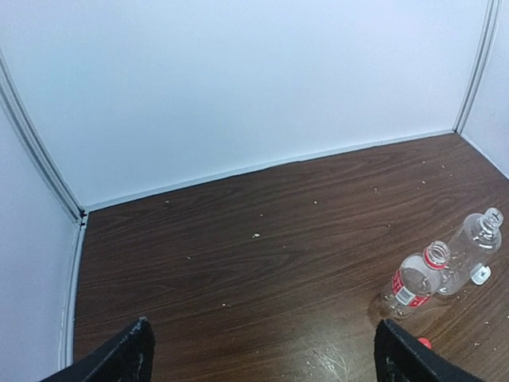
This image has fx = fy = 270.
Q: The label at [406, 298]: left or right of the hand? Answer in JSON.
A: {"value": "right"}
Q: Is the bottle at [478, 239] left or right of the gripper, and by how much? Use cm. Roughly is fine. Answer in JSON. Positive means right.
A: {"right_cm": 29}
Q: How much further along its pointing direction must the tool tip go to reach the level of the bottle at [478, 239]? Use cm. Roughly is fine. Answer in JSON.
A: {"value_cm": 17}
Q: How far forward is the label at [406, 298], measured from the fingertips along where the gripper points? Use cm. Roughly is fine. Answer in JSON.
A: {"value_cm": 15}
